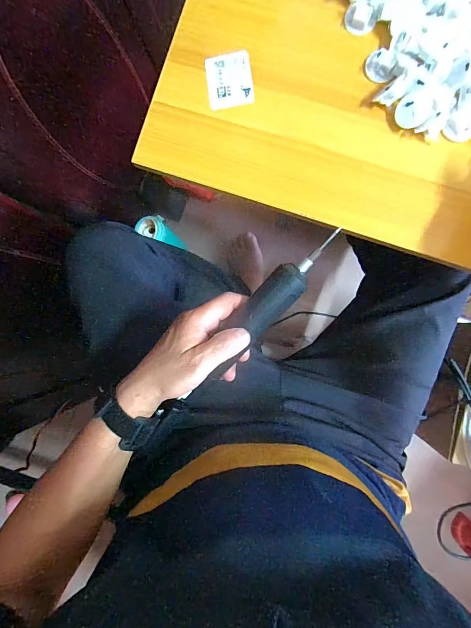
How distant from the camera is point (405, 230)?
1.144 feet

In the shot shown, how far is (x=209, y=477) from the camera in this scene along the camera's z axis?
331mm

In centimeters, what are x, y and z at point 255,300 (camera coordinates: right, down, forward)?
(2.0, -1.3, 32.2)

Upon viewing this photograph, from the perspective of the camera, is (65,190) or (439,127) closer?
(439,127)

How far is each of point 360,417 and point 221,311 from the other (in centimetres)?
26.1

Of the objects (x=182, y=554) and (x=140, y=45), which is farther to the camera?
(x=140, y=45)

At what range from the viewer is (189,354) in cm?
30.0

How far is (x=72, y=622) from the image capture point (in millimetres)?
267

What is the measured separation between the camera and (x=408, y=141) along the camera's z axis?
35.0cm

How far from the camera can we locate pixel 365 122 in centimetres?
35.4

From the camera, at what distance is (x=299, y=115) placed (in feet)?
1.187

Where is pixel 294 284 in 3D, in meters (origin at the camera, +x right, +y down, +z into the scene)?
(0.057, -0.028, 0.314)

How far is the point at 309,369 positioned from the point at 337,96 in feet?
1.109

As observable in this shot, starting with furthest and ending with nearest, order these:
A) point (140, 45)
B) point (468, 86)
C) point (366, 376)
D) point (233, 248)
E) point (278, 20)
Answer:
1. point (233, 248)
2. point (140, 45)
3. point (366, 376)
4. point (278, 20)
5. point (468, 86)

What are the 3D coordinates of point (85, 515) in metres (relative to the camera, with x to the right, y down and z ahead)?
(-0.141, 0.190, 0.310)

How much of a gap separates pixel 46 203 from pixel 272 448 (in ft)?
1.487

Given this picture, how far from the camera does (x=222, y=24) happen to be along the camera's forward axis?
14.32 inches

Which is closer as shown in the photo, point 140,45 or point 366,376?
point 366,376

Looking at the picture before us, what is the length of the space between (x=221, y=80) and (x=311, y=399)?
1.332 feet

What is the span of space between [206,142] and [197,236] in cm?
48.8

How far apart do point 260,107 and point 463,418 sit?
52.6 cm

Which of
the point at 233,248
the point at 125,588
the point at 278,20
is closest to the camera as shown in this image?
the point at 125,588

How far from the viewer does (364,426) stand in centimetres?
44.5
